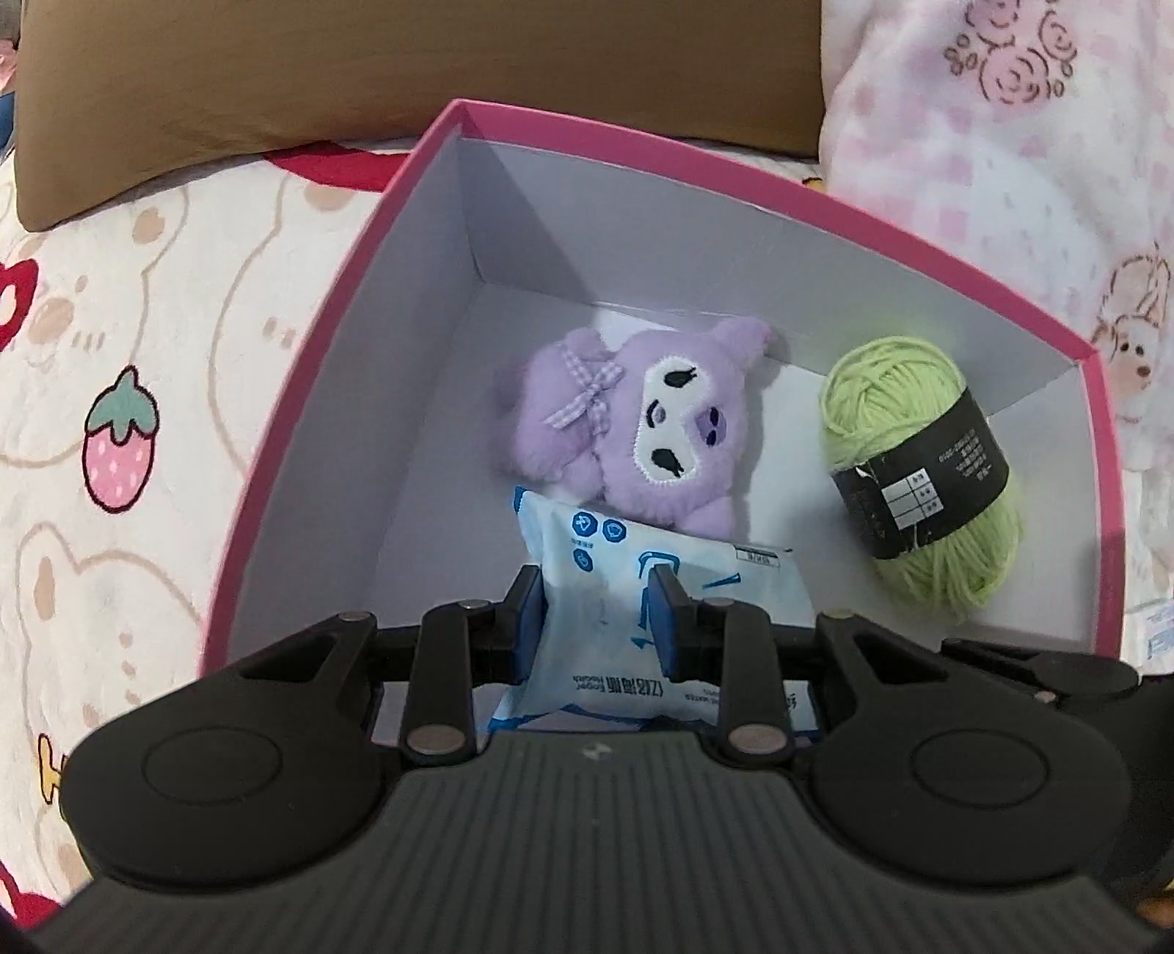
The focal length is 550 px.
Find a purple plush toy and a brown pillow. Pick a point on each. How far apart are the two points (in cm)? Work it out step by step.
Purple plush toy: pixel (642, 428), depth ≈ 20.0 cm
Brown pillow: pixel (658, 64), depth ≈ 22.1 cm
Gap across the image ≈ 18.4 cm
Depth gap = 22.1 - 20.0 = 2.1 cm
Total distance = √(gap across the image² + depth gap²) = √(18.4² + 2.1²) = 18.5 cm
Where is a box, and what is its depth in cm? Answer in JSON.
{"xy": [523, 227], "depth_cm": 20.7}
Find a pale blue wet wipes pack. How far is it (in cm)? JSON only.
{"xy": [596, 667], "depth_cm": 14.2}
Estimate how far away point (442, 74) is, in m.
0.225
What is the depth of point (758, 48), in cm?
20.5
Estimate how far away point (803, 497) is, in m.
0.238
